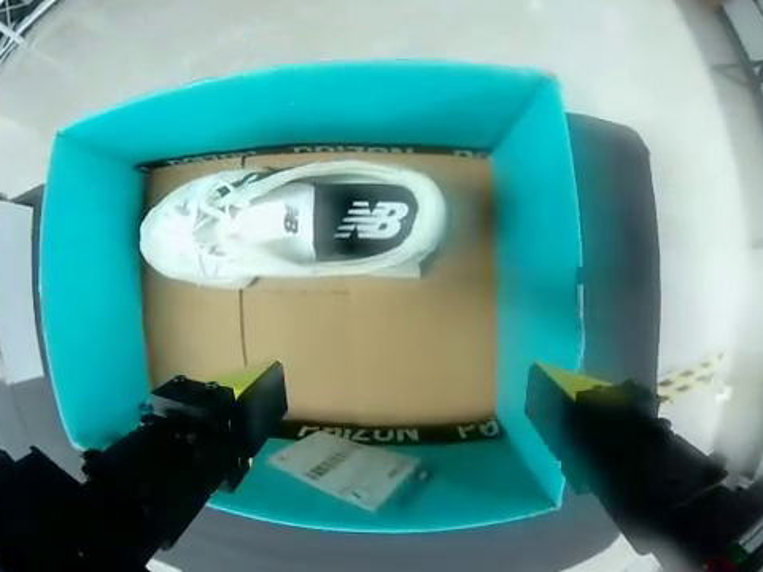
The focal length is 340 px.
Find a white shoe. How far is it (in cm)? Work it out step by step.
Pixel: (317, 218)
Edges: (288, 169), (296, 277)
Apparent size = sqrt((296 - 288)^2 + (277 - 169)^2) = 108 px
Actual size ≈ 7.6 cm
Distance from the camera = focal length * actual size / apparent size = 340 * 7.6 / 108 = 23.9 cm
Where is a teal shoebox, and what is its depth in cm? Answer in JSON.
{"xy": [418, 105], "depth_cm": 22.2}
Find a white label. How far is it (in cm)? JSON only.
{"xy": [363, 475], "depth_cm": 21.0}
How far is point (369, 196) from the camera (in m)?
0.266
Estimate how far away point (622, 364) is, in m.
0.321
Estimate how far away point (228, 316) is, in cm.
30.0
